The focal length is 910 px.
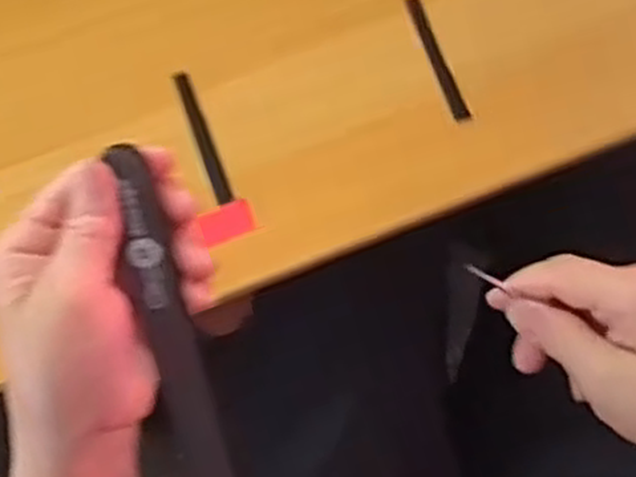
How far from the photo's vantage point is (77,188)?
0.373 meters

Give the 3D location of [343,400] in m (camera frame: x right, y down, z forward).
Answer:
(0.016, 0.100, 0.557)

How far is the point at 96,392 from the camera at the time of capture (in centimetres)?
37.2

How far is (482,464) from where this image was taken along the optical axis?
567 millimetres

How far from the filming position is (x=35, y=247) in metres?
0.369

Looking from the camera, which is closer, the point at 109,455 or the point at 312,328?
the point at 109,455

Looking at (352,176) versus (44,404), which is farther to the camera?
(352,176)

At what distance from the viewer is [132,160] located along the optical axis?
1.219ft

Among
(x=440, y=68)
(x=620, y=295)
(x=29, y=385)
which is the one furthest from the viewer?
(x=440, y=68)

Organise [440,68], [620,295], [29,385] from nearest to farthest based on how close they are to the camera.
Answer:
[29,385] → [620,295] → [440,68]

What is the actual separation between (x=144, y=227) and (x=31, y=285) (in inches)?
2.01

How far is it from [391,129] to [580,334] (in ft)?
0.636

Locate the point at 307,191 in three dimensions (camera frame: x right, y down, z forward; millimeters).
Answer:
(-6, -28, 556)

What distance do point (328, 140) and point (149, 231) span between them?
204 millimetres

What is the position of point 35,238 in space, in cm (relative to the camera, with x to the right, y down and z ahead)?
(-11.4, 0.0, 37.0)

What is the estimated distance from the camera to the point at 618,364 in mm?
392

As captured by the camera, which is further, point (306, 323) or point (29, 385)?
point (306, 323)

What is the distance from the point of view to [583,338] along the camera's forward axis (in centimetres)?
40.6

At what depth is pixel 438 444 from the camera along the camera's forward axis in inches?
22.42

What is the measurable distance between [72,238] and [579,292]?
222mm

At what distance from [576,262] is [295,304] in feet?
0.660

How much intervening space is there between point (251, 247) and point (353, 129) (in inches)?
3.80

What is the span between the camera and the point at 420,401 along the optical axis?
1.875 ft
